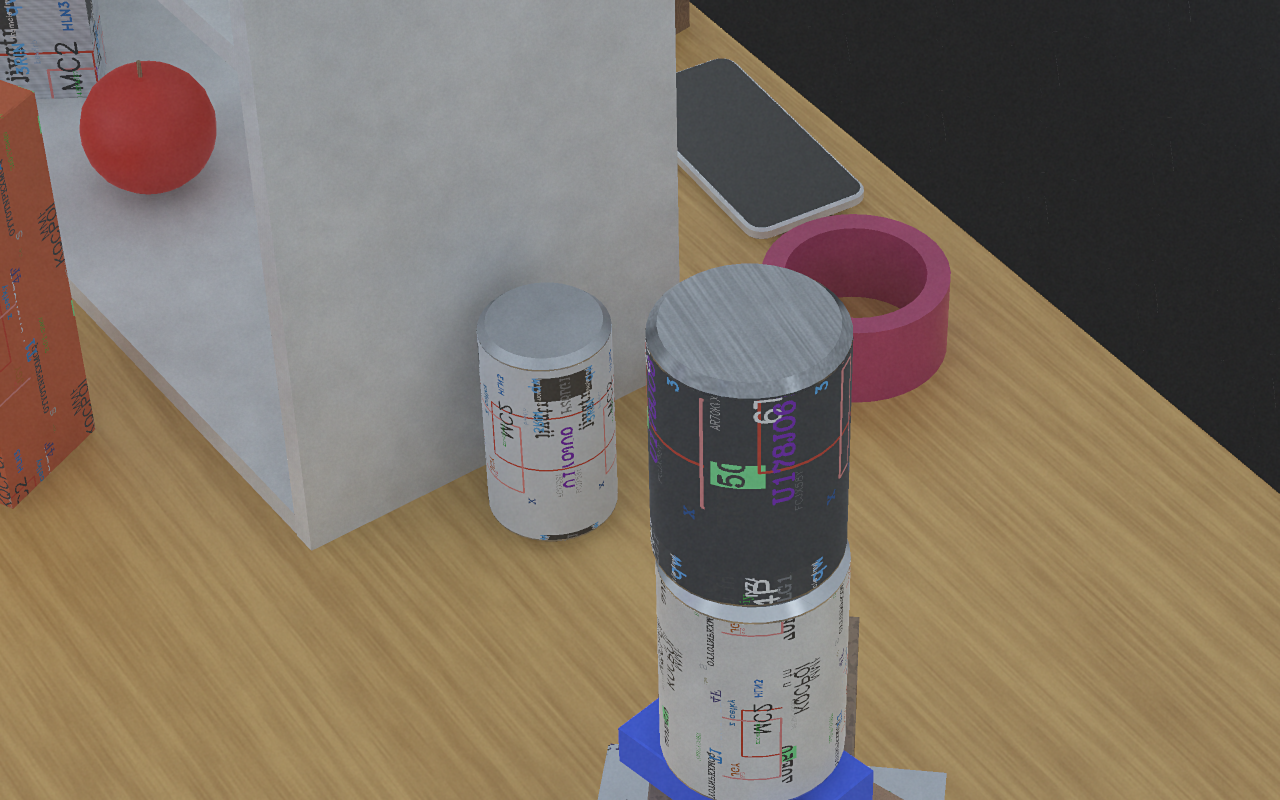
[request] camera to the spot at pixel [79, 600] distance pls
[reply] 1.57 metres
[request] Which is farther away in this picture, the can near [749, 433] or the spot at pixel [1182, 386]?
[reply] the spot at pixel [1182, 386]
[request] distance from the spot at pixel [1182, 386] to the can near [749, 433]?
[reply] 1.10 metres
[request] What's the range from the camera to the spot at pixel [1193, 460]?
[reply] 1.63 metres
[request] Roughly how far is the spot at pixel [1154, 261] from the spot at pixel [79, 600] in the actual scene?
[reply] 0.86 metres
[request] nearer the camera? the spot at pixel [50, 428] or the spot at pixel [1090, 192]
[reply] the spot at pixel [50, 428]
